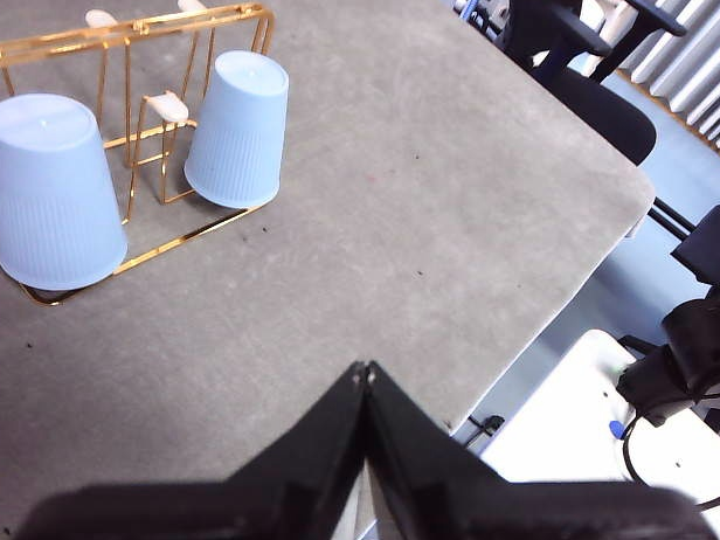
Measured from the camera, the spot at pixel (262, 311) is 46 centimetres away.
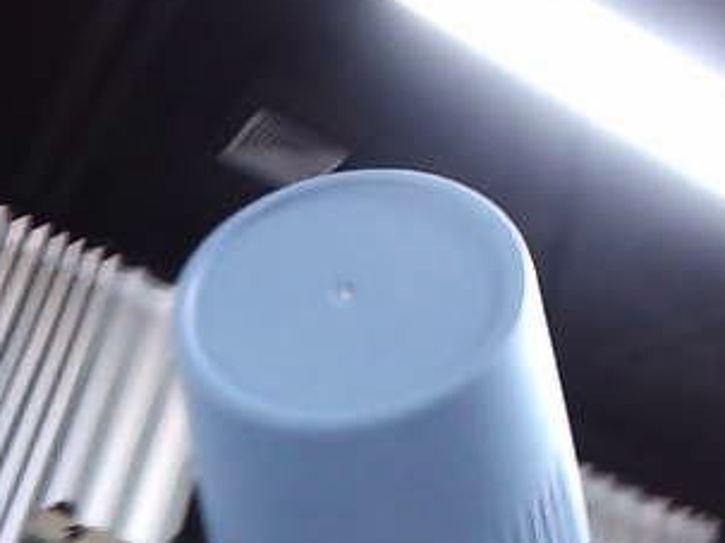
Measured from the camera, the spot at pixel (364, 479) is 15 centimetres away.
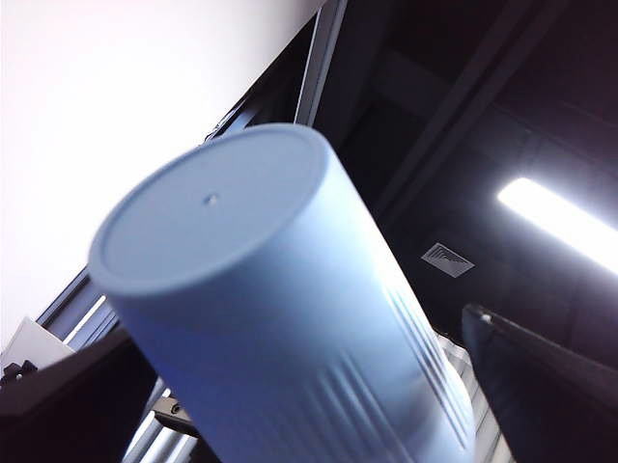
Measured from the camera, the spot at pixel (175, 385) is 10 centimetres away.
